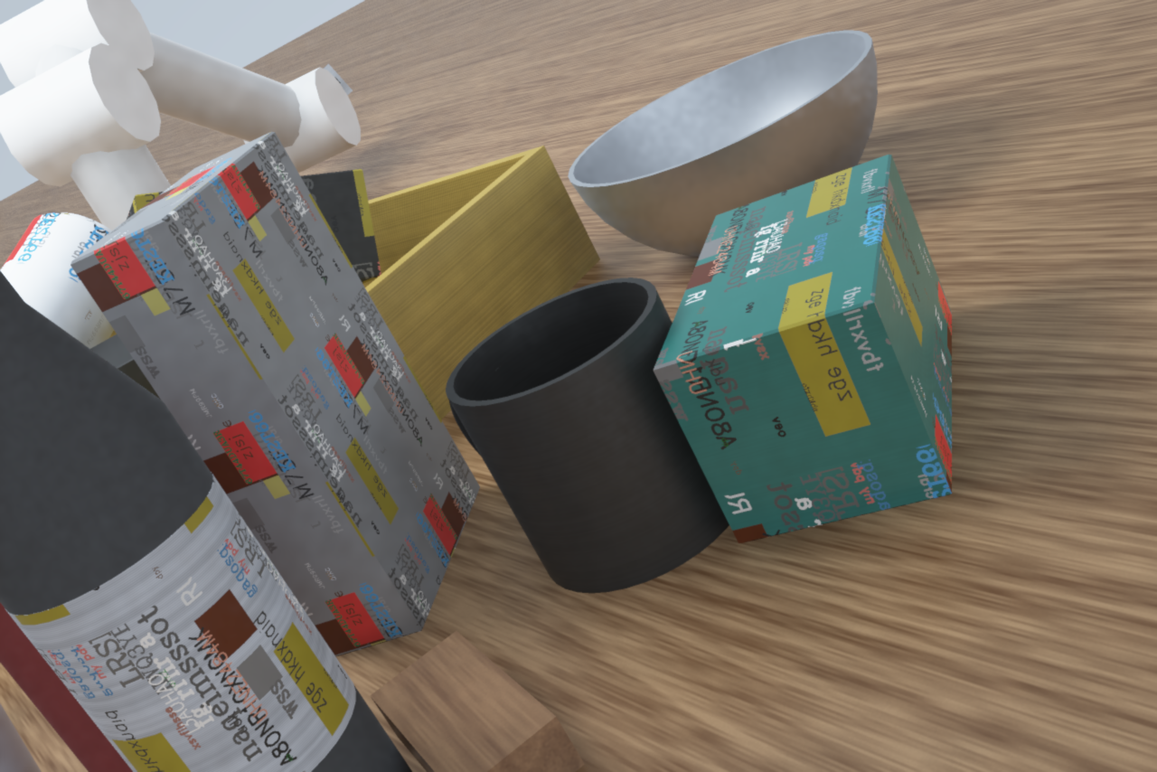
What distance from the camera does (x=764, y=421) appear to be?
1.253 ft

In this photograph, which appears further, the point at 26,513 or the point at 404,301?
the point at 404,301

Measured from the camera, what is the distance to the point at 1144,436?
0.361m

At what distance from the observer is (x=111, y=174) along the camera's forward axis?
1.028 m

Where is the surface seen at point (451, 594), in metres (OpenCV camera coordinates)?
(-0.047, 0.078, 0.467)

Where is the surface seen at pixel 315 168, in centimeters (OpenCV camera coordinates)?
(-33.7, -27.9, 161.1)

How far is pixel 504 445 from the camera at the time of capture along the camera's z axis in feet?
1.318

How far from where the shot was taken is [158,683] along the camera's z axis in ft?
1.016

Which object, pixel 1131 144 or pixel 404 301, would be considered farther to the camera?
pixel 404 301

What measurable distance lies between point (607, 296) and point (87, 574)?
0.211 metres

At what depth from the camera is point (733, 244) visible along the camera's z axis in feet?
1.459

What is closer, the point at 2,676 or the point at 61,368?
the point at 61,368

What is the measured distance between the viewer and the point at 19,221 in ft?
10.613

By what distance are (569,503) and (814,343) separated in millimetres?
96

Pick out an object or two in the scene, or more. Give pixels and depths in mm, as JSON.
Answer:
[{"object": "mug", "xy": [588, 437], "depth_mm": 393}, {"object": "bowl", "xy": [721, 119], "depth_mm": 720}]

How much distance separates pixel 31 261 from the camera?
0.809 m

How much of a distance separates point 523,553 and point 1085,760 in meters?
0.236

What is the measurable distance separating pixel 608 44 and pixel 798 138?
0.879 metres
